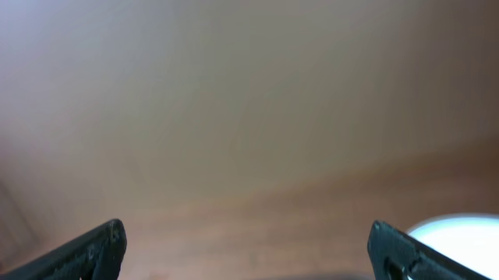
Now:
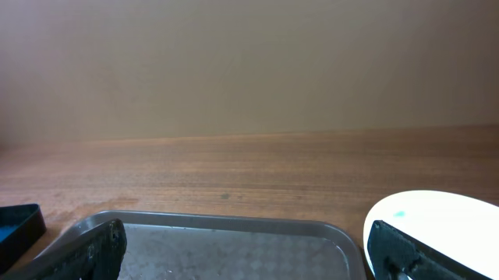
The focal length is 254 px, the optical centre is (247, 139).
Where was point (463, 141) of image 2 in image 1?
[477, 160]
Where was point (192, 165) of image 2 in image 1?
[216, 229]
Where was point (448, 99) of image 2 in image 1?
[450, 122]
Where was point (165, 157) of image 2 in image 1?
[190, 225]
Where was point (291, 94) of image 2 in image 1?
[298, 144]
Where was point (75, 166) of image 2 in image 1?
hidden
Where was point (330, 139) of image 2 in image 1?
[345, 181]
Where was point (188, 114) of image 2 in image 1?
[206, 179]
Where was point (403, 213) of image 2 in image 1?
hidden
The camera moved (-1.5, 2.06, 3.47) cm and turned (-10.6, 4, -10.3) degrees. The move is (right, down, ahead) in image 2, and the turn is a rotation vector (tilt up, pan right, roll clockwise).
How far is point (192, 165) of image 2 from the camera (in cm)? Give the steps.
Same point in image 1: (216, 229)
Lens distortion: small
Corrected for the turn = (216, 229) rotated by (10.6, -4, 10.3) degrees = (189, 172)
Shift in y = 172 − 165 = 7 px, too small to triangulate
Depth ≈ 54.5 cm
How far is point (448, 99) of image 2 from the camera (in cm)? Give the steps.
Same point in image 1: (450, 122)
Lens distortion: small
Corrected for the turn = (450, 122) rotated by (10.6, -4, 10.3) degrees = (429, 110)
Shift in x = 429 − 448 = -19 px
Pixels from centre = 429 − 247 = 182 px
Depth = (focal length × move right − pixels from centre × move ahead) / shift = (254 × (-1.5) − 182 × 3.47) / (-19) = (-381 − 631.54) / (-19) = -1012.54 / (-19) = 53.3 cm
